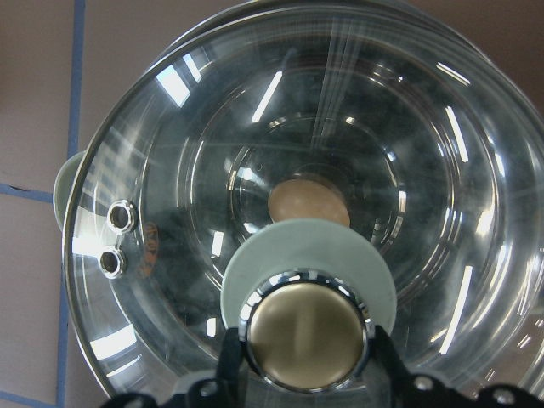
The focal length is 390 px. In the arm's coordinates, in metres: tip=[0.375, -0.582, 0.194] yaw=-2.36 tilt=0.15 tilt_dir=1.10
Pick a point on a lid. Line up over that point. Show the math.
Lid: at (355, 98)
Going straight down, the gripper lands at: (303, 349)
Error right in the image: about 0.025 m
Error up in the image: about 0.112 m
Image right, in the arm's axes = (cos(yaw), sin(yaw)) = (cos(-2.36), sin(-2.36)) = (-0.710, -0.704)
Image up, in the arm's axes = (-sin(yaw), cos(yaw)) = (0.704, -0.710)
Move = error right * image right + error up * image up = 0.025 * (-0.710, -0.704) + 0.112 * (0.704, -0.710) = (0.061, -0.097) m
Goal = tip + move = (0.375, -0.582) + (0.061, -0.097) = (0.436, -0.679) m
Distance to move = sqrt(0.061^2 + (-0.097)^2) = 0.115 m
Lined up already (within 0.02 m)? 0.115 >= 0.02, so no
